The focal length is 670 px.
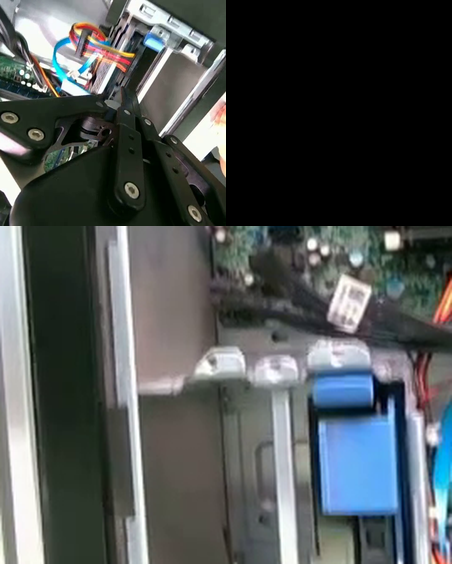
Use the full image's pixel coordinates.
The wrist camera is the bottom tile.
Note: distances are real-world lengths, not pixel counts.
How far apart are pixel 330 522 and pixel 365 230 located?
0.563 ft

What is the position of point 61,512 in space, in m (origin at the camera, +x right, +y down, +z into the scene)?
(-0.043, 0.031, 0.190)

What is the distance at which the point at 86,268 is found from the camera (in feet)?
0.60

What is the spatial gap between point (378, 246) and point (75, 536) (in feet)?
0.65

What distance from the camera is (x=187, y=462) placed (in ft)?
0.98

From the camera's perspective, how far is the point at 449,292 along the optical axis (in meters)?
0.27

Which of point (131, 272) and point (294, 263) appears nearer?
point (131, 272)

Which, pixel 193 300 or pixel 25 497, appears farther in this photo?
pixel 25 497

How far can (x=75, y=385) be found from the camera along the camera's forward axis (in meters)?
0.19

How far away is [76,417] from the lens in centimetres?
18.6

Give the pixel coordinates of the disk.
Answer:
(355, 455)

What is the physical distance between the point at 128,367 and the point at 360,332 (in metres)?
0.10

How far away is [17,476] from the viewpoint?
39.6 centimetres

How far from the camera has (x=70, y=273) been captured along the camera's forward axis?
184 mm

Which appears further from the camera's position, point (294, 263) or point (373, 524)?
point (294, 263)

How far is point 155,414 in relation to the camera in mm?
266

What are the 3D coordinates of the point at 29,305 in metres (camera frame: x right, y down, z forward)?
(-0.052, -0.024, 0.188)

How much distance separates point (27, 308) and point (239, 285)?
0.15 metres
